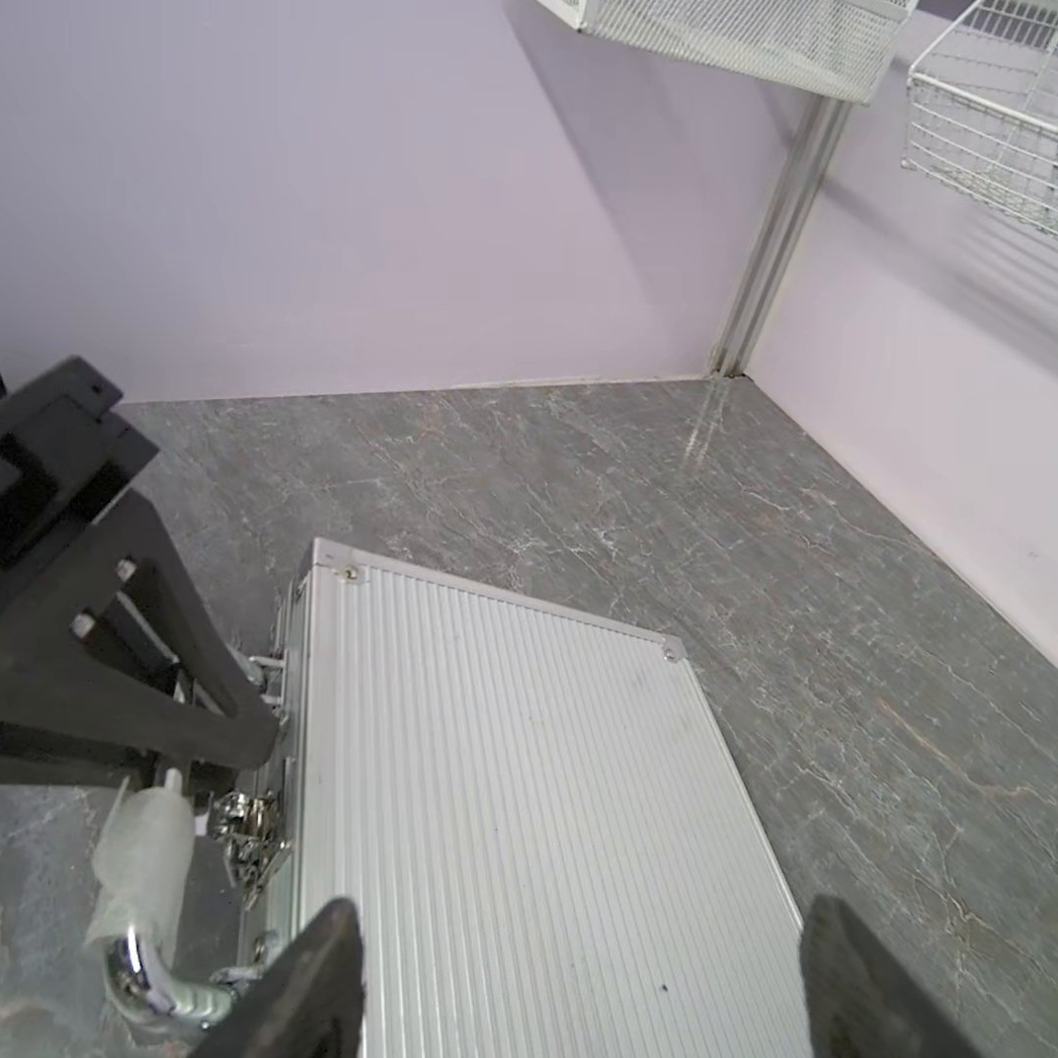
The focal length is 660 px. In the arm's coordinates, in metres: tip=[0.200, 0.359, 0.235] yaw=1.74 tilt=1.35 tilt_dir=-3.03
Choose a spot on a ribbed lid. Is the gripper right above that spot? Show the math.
Ribbed lid: at (530, 808)
Going straight down, the gripper lands: below the image
Offset right in the image ≈ 0.014 m
Offset up in the image ≈ 0.125 m
Image right, in the arm's axes = (cos(yaw), sin(yaw)) = (cos(1.74), sin(1.74)) = (-0.168, 0.986)
Image up, in the arm's axes = (-sin(yaw), cos(yaw)) = (-0.986, -0.168)
Move = offset right × image right + offset up × image up = 0.014 × (-0.168, 0.986) + 0.125 × (-0.986, -0.168) = (-0.126, -0.007) m
Goal = tip + move = (0.200, 0.359) + (-0.126, -0.007) = (0.074, 0.352) m
Distance to move = √((-0.126)² + (-0.007)²) = 0.126 m
Lined up (within 0.02 m)? 0.126 ≥ 0.02, so no
